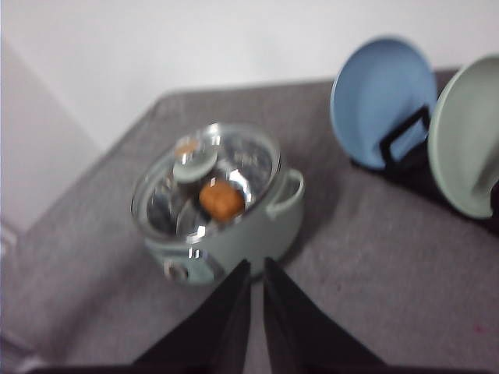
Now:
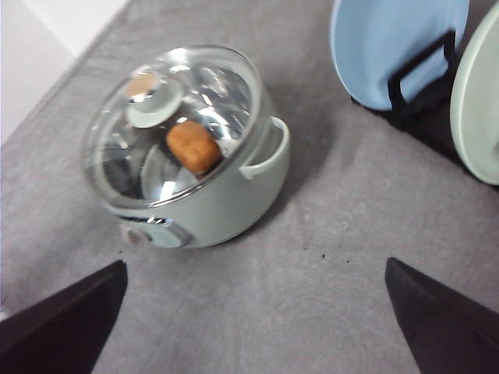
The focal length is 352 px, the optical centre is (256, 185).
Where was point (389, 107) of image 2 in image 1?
[383, 166]
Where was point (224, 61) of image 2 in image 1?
[249, 133]
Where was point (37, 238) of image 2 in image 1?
[72, 292]
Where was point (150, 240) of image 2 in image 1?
[187, 275]
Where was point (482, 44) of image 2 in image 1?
[444, 107]
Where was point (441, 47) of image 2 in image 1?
[420, 119]
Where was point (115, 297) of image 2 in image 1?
on the gripper
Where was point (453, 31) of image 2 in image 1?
[428, 106]
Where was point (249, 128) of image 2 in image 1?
[273, 177]
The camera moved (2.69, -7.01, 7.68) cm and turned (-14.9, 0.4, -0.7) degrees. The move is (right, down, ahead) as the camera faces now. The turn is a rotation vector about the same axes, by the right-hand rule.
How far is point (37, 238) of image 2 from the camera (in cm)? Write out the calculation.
Match in image 1: (72, 292)
Lens distortion: small
Corrected for the turn = (72, 292) rotated by (14.9, -0.4, 0.7) degrees = (76, 195)
Shift in y = 195 - 238 = -43 px
Pixels from centre = 195 - 185 = 10 px
Depth = (focal length × move down - pixels from centre × move ahead) / shift = (352 × (-7.01) - 10 × 7.68) / (-43) = (-2467.52 - 76.8) / (-43) = -2544.32 / (-43) = 59.2 cm
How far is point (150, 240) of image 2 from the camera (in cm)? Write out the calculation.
Match in image 1: (187, 275)
Lens distortion: small
Corrected for the turn = (187, 275) rotated by (14.9, -0.4, 0.7) degrees = (186, 181)
Shift in y = 181 - 240 = -59 px
Pixels from centre = 181 - 185 = -4 px
Depth = (focal length × move down - pixels from centre × move ahead) / shift = (352 × (-7.01) - (-4) × 7.68) / (-59) = (-2467.52 - (-30.72)) / (-59) = -2436.8 / (-59) = 41.3 cm
